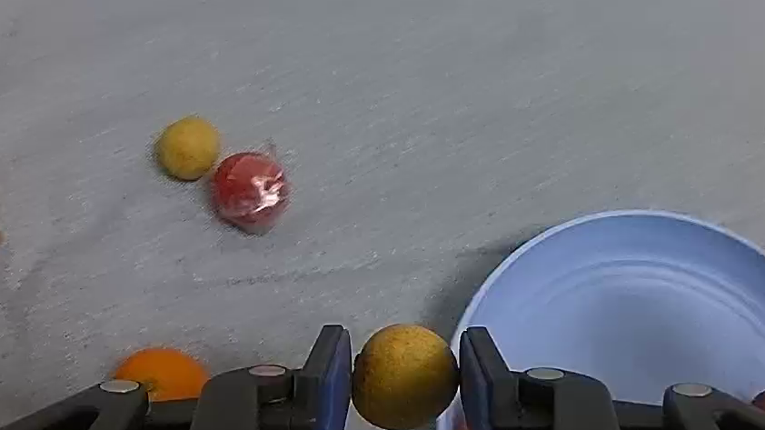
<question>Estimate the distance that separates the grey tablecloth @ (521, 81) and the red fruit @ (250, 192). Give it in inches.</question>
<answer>6.5 inches</answer>
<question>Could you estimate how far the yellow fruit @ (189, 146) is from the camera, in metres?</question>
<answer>0.274 metres</answer>
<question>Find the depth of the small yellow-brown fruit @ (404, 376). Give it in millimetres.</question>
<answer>140 millimetres</answer>
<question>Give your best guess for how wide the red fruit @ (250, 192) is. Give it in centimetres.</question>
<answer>3.3 centimetres</answer>
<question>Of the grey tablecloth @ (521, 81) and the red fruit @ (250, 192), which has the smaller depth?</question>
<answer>the red fruit</answer>
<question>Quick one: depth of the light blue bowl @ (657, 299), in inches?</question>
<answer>11.0 inches</answer>
